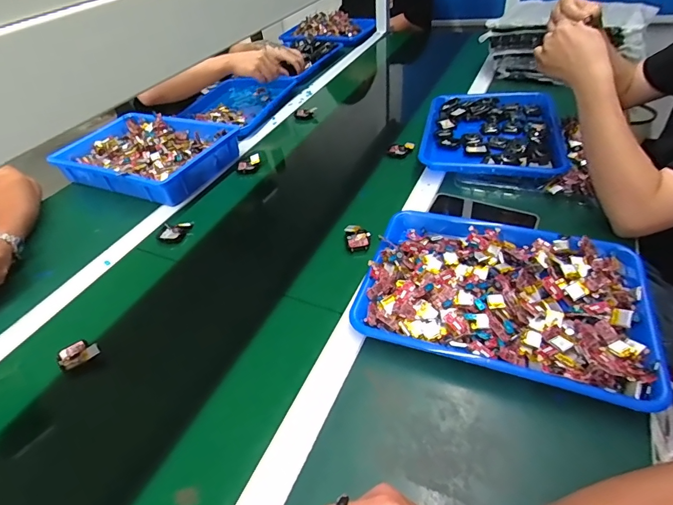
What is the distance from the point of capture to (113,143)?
2.928ft

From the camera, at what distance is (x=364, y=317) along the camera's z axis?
20.29 inches

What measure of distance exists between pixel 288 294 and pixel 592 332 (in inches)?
14.97

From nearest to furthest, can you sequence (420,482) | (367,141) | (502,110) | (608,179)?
(420,482)
(608,179)
(502,110)
(367,141)

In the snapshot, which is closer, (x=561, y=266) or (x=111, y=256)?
(x=561, y=266)

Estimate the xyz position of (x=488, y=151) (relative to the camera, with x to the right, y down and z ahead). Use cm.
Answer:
(28.1, -18.8, 76.0)

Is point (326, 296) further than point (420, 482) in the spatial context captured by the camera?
Yes

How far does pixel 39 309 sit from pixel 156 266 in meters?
0.177

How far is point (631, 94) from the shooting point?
0.917m

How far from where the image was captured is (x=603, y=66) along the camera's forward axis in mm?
565

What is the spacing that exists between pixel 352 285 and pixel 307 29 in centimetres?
122.9

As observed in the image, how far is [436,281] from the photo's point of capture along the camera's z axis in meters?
0.522

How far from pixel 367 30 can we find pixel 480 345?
1333mm

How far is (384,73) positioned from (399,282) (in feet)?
4.243

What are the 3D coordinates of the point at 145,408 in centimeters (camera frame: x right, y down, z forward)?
(-43.3, 35.3, 89.9)

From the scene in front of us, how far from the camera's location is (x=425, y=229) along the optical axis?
0.626 meters

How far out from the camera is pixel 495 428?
420mm

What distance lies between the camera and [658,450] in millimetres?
646

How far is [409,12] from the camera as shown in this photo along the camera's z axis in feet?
5.397

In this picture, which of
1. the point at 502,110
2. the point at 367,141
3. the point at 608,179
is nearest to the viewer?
the point at 608,179

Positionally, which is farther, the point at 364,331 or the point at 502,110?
the point at 502,110

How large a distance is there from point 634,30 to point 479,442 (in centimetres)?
97.0

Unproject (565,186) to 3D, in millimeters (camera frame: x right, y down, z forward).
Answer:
(377, -109, 680)
